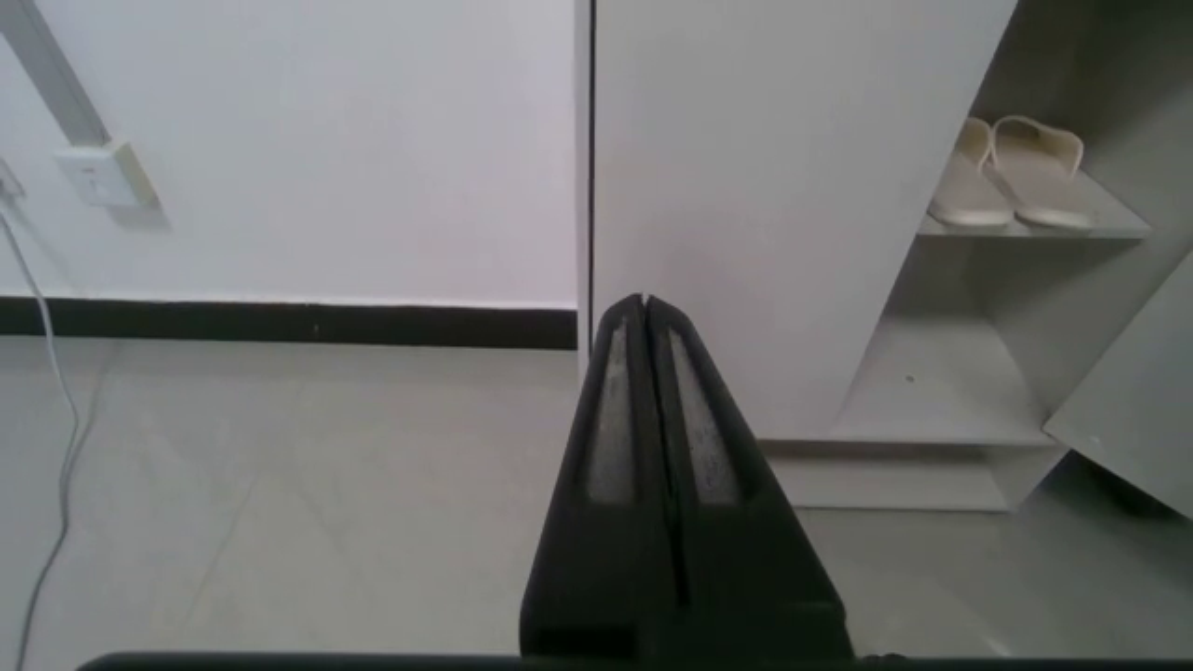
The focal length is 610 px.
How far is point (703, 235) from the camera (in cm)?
42.3
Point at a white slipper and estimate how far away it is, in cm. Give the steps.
Location: (1037, 150)
Edges: (990, 172), (1074, 172)
Size in the image = 1074 - 990 = 84 px
True size ≈ 7.6 cm
Distance from the camera = focal length · true size / size in the image = 610 · 7.6 / 84 = 55.2 cm
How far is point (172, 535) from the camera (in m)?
0.635
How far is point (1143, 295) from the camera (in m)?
0.473
